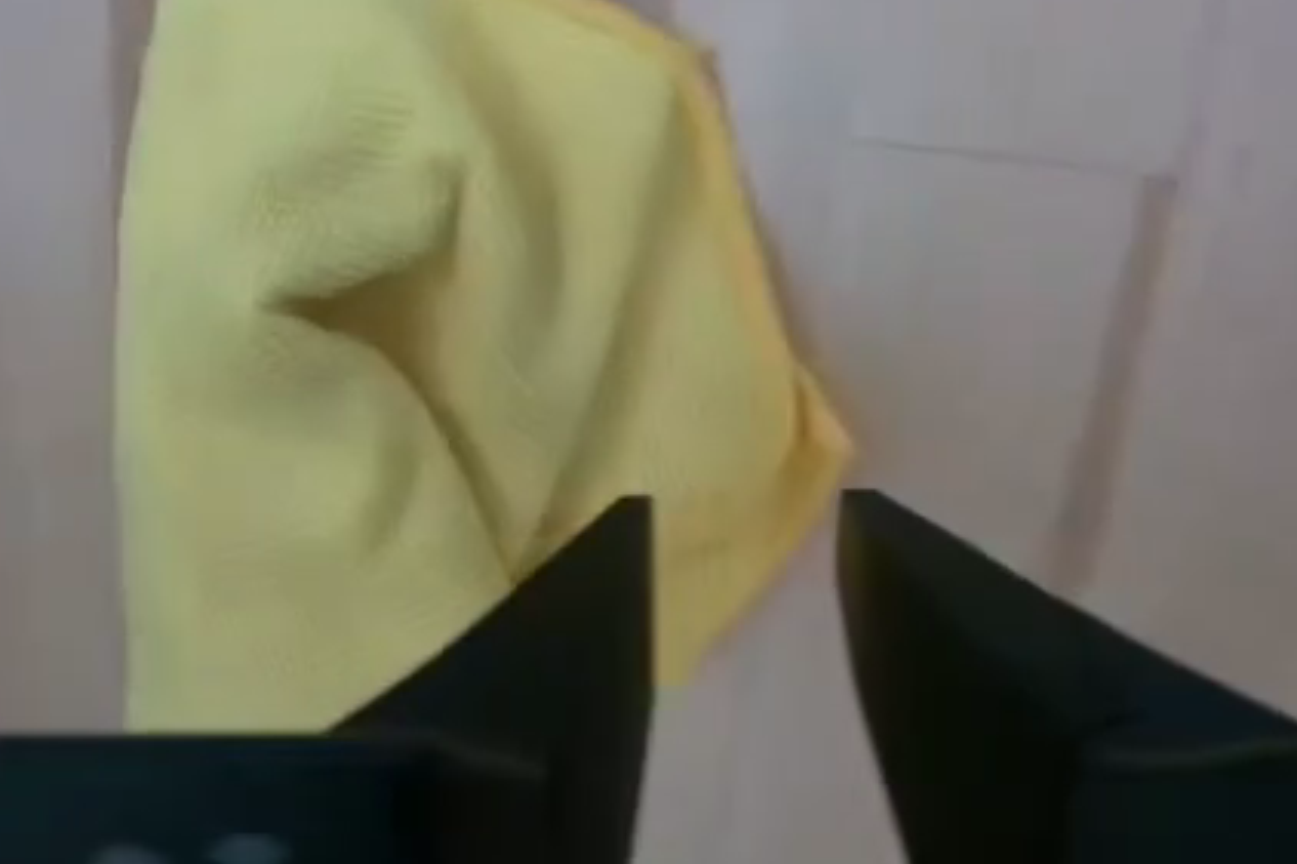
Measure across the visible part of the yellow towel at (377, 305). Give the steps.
Actual size ≈ 10.2 cm
Edge pixels: (121, 305), (772, 305)
Apparent size = 772 − 121 = 651 px
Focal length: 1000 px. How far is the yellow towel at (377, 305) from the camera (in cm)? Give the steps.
Distance from the camera = focal length × actual size / apparent size = 1000 × 10.2 / 651 = 15.7 cm
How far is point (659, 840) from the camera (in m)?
0.17
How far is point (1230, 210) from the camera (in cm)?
12.9
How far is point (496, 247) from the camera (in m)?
0.15
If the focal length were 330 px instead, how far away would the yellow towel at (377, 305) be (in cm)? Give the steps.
Distance from the camera = focal length × actual size / apparent size = 330 × 10.2 / 651 = 5.2 cm
